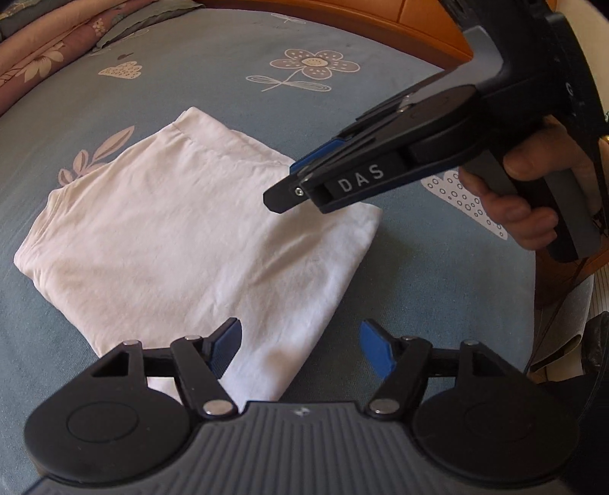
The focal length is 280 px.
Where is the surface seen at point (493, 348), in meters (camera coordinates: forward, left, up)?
(0.206, -0.175, -0.083)

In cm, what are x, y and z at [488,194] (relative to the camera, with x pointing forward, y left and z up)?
(12.8, -10.1, 3.4)

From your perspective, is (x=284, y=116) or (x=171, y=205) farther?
(x=284, y=116)

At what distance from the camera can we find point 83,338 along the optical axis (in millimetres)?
164

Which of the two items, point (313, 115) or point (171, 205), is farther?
point (313, 115)

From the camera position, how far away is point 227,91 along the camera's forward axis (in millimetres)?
340

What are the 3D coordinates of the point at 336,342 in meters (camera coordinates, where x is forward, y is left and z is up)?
(0.194, -0.024, -0.060)

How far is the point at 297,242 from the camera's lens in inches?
8.02

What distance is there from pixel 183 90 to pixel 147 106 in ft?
0.196

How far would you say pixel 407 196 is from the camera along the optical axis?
0.280 meters

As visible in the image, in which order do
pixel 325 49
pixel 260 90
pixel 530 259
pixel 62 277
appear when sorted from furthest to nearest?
pixel 325 49, pixel 260 90, pixel 530 259, pixel 62 277

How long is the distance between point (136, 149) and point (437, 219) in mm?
322

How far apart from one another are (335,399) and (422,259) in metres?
0.144

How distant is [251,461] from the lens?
42 millimetres

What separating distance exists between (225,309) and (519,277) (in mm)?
307

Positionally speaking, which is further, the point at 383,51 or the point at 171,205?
the point at 383,51

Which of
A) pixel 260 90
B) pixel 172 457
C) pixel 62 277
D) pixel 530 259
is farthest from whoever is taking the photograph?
pixel 260 90

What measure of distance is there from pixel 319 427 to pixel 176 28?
2.838 feet

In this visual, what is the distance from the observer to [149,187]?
0.721 ft

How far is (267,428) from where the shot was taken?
52 millimetres

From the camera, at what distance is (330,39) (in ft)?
1.718

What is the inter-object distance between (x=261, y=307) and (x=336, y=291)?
0.172ft

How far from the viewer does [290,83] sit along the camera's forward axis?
371 mm
